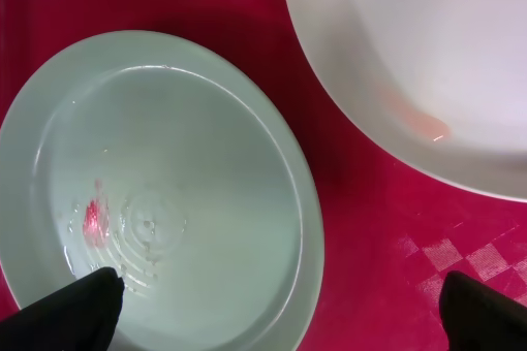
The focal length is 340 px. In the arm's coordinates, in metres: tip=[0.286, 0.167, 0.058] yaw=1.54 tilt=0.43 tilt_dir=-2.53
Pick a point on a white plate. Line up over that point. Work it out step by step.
White plate: at (148, 150)
Going straight down, the gripper lands at: (310, 237)
Error right in the image ≈ -0.088 m
Error up in the image ≈ 0.035 m
Image right, in the arm's axes = (cos(yaw), sin(yaw)) = (cos(1.54), sin(1.54)) = (0.031, 1.000)
Image up, in the arm's axes = (-sin(yaw), cos(yaw)) = (-1.000, 0.031)
Move = error right · image right + error up · image up = -0.088 · (0.031, 1.000) + 0.035 · (-1.000, 0.031) = (-0.038, -0.087) m
Goal = tip + move = (0.286, 0.167) + (-0.038, -0.087) = (0.248, 0.080) m
Distance to move = √((-0.038)² + (-0.087)²) = 0.095 m
Already lined up (within 0.02 m)? 0.095 ≥ 0.02, so no
